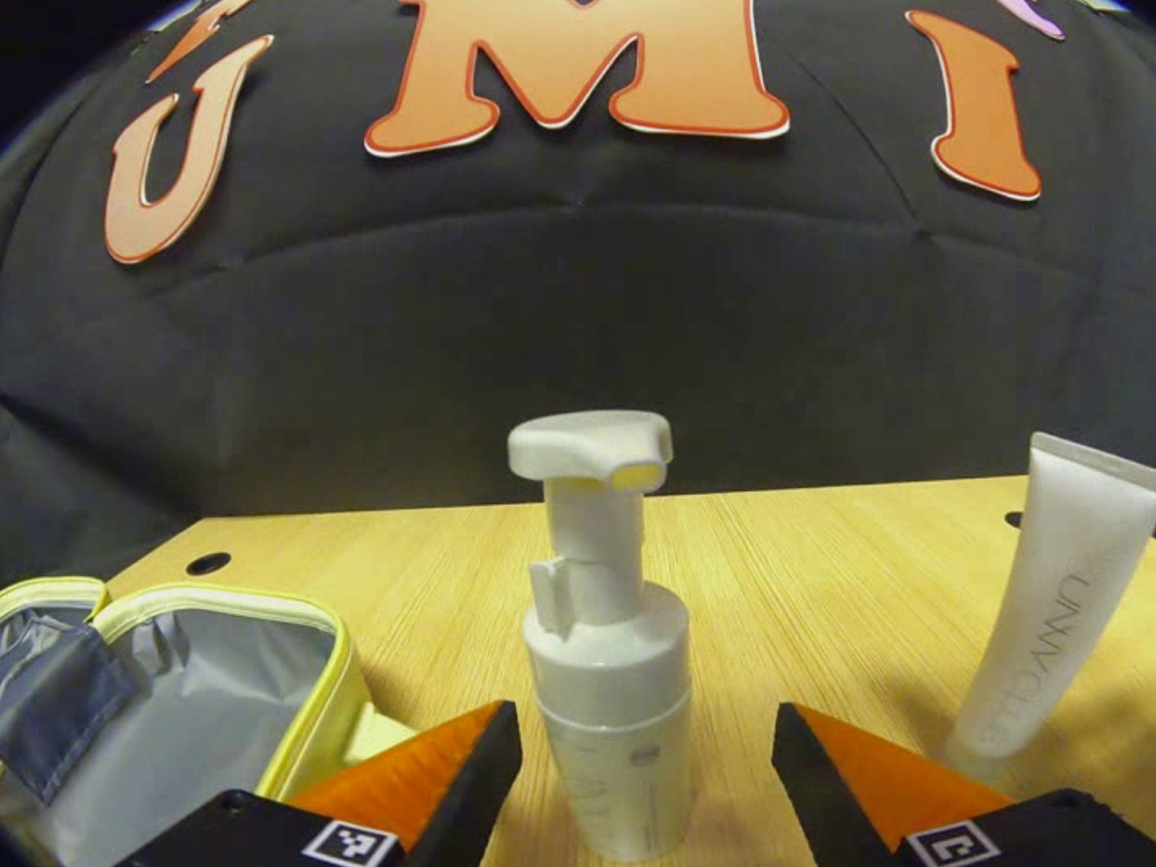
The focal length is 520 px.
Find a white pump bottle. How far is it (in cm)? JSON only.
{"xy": [606, 673], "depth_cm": 11.6}
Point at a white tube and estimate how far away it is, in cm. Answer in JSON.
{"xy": [1060, 609], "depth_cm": 14.2}
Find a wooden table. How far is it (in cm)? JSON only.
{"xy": [781, 575], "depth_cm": 39.8}
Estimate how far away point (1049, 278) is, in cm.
43.9
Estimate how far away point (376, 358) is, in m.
0.44
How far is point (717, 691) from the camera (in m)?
0.28
